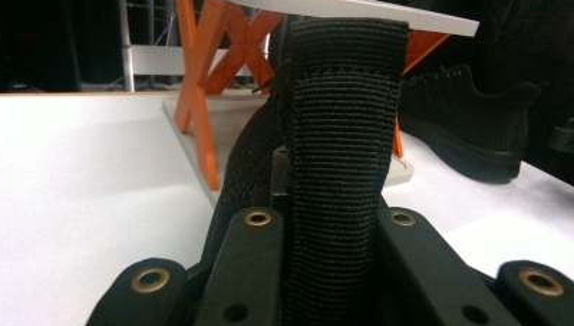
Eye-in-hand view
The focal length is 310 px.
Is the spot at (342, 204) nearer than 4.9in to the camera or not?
yes
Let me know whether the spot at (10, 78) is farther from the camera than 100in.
no
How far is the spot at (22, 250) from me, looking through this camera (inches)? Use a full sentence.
The spot at (22, 250) has a depth from the camera of 7.8in.
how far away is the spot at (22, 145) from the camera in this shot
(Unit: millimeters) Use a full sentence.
The estimated depth of the spot at (22, 145) from the camera is 295mm.
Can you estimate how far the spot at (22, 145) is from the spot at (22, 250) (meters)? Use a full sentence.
A string stretched from the spot at (22, 250) to the spot at (22, 145) would measure 0.149m.
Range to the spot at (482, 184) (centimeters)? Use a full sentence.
In camera coordinates, the spot at (482, 184) has a depth of 38.7cm.
